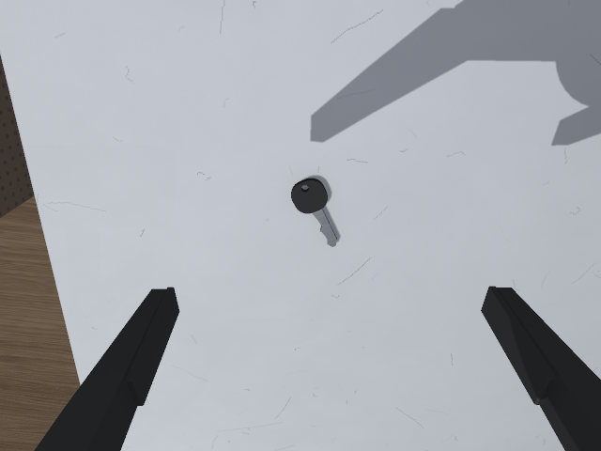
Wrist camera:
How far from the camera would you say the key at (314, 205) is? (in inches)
8.0 inches
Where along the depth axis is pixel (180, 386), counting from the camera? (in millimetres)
283 millimetres
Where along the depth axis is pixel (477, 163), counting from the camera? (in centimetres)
19.2 centimetres
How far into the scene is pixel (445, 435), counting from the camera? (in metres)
0.304 metres
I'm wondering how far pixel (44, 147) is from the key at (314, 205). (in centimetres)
14.3 centimetres
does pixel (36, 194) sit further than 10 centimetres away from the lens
yes
